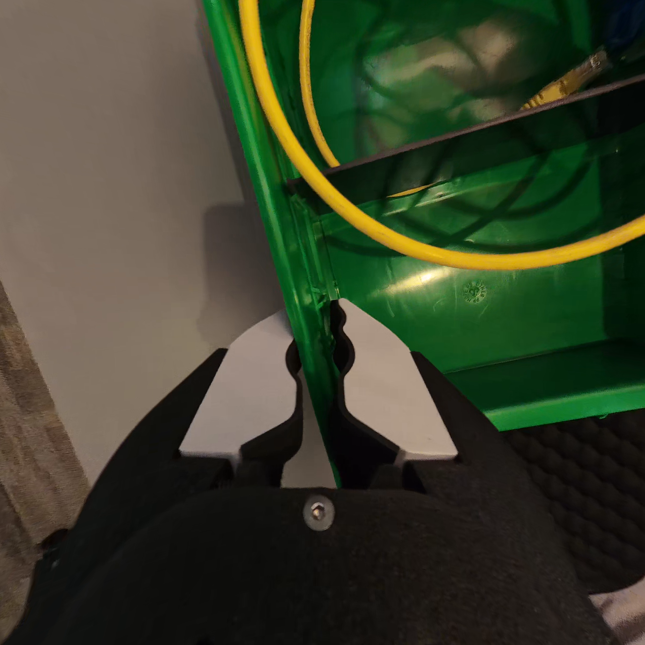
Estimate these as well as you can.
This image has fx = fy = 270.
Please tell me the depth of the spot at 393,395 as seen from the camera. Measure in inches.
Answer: 3.1
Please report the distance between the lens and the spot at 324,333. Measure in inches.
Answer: 5.0
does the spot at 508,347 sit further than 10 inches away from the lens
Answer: no
